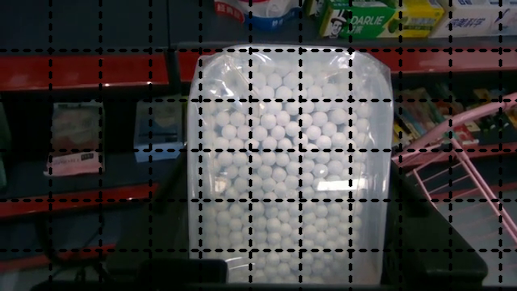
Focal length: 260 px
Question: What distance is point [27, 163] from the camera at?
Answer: 65.0 cm

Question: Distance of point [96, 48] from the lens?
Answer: 32.0 cm

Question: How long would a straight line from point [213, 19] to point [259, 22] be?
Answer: 6.8 cm

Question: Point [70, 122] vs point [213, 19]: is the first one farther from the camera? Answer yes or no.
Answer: yes

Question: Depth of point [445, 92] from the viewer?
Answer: 96.8 cm

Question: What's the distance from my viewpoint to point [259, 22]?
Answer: 37.1 cm

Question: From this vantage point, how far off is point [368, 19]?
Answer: 38.3 cm

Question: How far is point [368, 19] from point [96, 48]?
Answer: 36.8 cm

